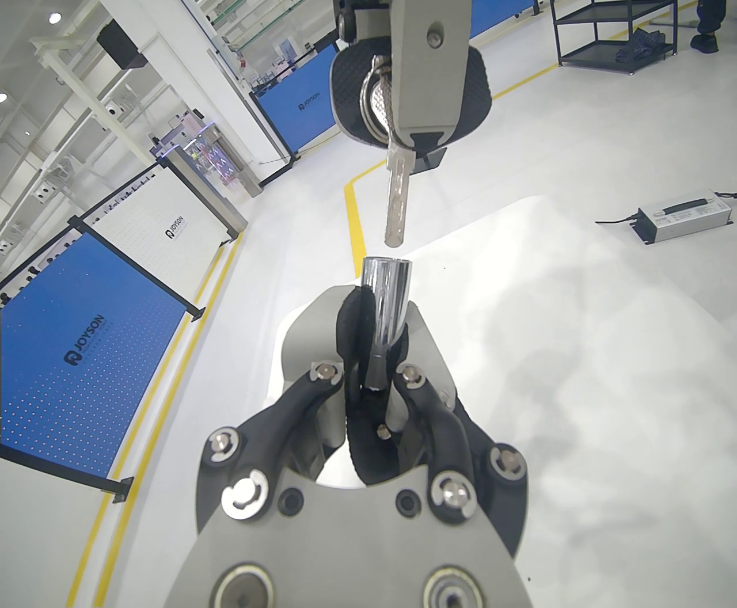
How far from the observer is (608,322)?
0.990 ft

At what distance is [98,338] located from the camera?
5.841 feet

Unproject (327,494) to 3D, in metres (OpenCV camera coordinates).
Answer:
(-0.006, 0.044, 0.065)

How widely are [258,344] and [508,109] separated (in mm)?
2642

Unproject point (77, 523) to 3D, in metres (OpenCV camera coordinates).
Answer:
(-1.587, 1.232, 1.399)

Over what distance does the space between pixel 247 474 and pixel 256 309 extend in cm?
218.2

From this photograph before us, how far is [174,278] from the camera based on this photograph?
2582mm

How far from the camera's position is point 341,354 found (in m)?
0.10

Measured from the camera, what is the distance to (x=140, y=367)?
1.98m

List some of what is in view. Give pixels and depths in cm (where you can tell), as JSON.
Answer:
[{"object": "lock", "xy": [385, 299], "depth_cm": 10.9}, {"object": "key", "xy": [397, 202]}]

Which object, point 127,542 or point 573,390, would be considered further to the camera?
point 127,542

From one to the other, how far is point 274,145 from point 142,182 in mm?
2536

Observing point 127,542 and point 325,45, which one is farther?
point 325,45

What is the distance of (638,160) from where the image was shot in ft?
3.85

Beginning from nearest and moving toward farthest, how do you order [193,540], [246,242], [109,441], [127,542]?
[193,540]
[127,542]
[109,441]
[246,242]

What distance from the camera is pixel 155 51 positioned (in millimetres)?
3479

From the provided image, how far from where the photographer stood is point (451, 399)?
9.3 cm

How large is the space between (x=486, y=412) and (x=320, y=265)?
1.84 meters
